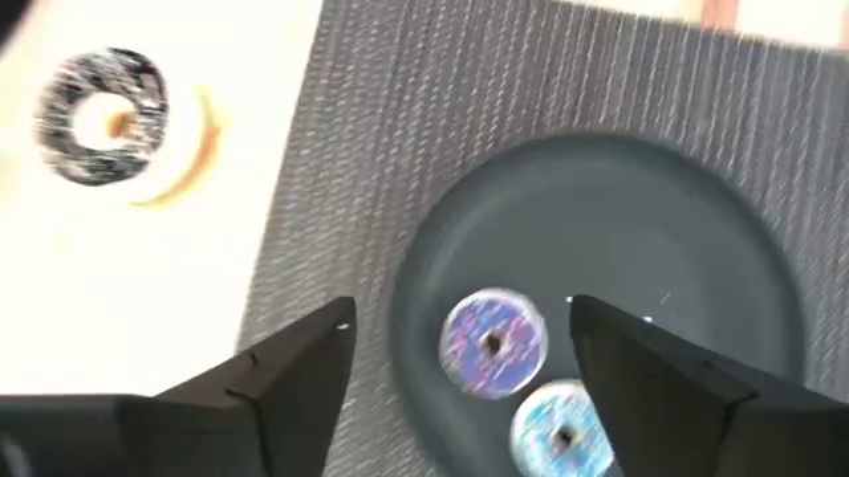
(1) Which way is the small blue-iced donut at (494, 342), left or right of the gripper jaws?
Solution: right
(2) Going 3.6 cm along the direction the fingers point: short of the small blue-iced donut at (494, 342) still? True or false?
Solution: true
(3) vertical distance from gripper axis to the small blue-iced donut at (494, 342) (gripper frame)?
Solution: down by 6 cm
